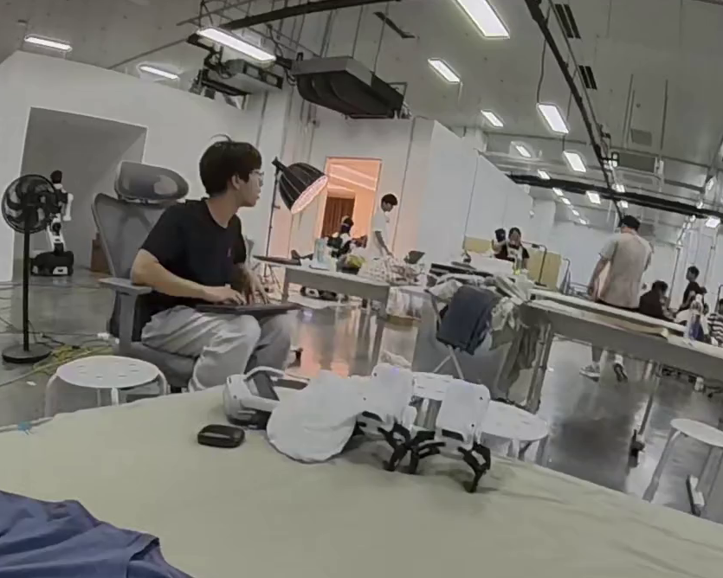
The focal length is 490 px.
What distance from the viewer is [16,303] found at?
429.5 cm

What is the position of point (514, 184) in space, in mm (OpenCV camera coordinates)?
(2368, -1708, 7485)

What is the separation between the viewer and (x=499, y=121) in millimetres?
7626

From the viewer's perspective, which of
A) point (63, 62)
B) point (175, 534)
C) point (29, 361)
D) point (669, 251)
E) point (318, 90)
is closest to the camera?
point (175, 534)

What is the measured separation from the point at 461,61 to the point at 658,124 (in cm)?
326.0

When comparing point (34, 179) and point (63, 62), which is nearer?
point (34, 179)

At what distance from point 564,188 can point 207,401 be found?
719.9 cm

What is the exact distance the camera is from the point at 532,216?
7438mm

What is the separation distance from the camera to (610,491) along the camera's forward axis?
0.875 m

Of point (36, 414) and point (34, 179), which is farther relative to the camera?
point (34, 179)

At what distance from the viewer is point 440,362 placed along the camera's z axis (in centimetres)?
265.6

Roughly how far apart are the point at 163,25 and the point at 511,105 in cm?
587.4

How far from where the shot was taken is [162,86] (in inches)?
271.67

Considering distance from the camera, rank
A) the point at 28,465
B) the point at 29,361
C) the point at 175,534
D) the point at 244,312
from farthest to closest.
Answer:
the point at 29,361, the point at 244,312, the point at 28,465, the point at 175,534

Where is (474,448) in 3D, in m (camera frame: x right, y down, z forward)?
(0.216, 0.300, 0.884)

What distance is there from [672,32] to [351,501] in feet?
24.097

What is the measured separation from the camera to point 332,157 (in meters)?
7.960

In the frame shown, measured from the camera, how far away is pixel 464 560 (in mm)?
597

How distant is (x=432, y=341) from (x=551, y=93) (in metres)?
6.041

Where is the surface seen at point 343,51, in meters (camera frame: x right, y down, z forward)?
(-0.322, -3.894, 7.548)

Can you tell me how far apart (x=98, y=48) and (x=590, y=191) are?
8345mm

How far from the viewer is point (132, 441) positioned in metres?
0.826

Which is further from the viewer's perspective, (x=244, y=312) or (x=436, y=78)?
(x=436, y=78)
